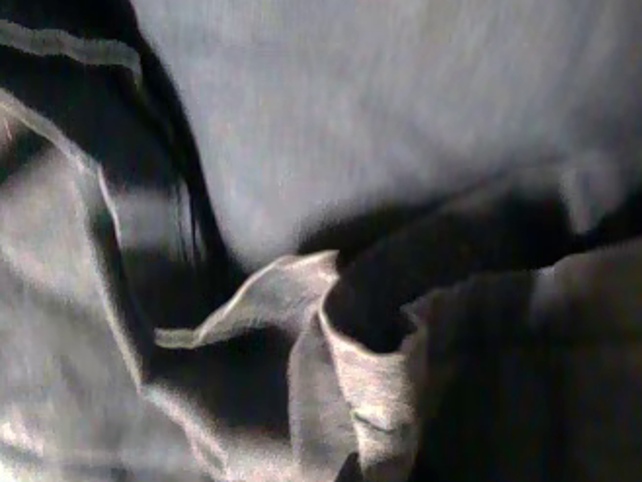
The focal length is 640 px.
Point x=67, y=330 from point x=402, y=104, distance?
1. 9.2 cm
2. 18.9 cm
1. 9.2 cm
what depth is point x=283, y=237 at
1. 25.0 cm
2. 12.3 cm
2. 12.3 cm
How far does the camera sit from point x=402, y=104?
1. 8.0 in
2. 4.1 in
2. 4.1 in
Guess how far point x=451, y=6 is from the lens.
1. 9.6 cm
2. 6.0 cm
1. 9.6 cm
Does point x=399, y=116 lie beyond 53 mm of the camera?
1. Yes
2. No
1. Yes
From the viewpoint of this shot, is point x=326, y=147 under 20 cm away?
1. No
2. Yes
2. Yes
